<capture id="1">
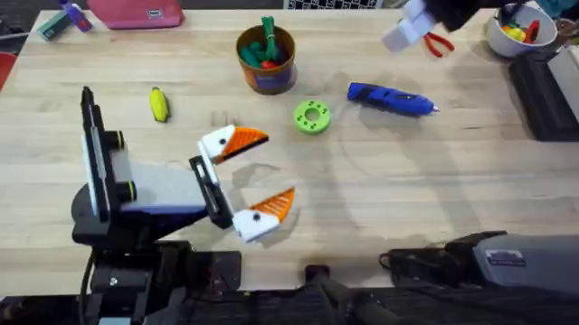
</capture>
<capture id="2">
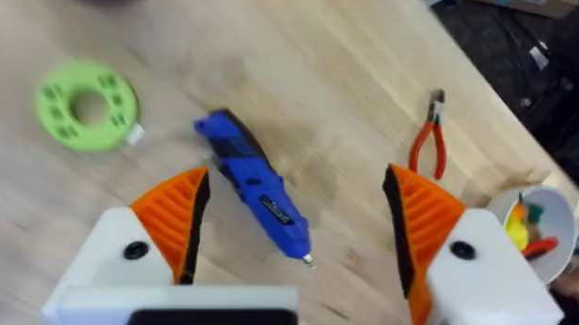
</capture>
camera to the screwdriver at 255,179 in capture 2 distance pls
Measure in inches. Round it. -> 15 in
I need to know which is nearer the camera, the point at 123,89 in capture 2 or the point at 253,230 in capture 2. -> the point at 123,89 in capture 2
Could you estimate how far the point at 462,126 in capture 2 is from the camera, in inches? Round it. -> 21 in
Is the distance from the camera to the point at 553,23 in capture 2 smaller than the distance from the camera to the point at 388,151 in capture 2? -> no
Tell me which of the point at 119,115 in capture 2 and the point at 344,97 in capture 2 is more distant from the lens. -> the point at 344,97 in capture 2
